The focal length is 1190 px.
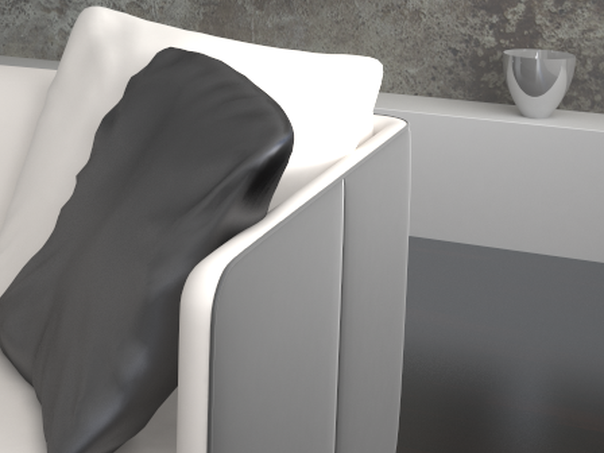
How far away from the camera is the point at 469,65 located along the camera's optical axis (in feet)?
12.4

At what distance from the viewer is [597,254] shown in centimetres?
350

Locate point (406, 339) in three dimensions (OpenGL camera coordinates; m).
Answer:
(0.25, -0.26, -2.88)

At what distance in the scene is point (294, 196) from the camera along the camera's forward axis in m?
1.52

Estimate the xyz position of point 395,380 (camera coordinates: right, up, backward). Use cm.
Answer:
(16, -26, -207)

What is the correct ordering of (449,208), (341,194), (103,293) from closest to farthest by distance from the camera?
(103,293), (341,194), (449,208)

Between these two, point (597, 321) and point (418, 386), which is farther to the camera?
point (597, 321)

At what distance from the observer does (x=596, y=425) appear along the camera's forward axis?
8.10 feet

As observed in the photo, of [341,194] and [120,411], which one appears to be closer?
[120,411]

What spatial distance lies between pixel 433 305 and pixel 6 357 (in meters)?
1.57

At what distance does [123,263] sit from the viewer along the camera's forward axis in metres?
1.46

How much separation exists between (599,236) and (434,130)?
1.86 ft

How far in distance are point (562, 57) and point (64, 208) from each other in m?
2.22

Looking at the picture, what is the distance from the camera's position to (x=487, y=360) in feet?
9.08

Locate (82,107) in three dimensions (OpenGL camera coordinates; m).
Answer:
(-0.34, 0.19, -1.85)

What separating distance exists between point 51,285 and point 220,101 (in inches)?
14.0

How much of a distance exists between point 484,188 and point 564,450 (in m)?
1.32

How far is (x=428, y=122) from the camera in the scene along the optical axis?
11.7ft

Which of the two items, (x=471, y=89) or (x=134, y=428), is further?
(x=471, y=89)

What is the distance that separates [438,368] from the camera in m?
2.72

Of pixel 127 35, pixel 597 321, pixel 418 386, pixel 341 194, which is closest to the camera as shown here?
pixel 341 194

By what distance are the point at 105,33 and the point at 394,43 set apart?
204 centimetres

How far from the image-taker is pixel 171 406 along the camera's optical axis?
159 centimetres
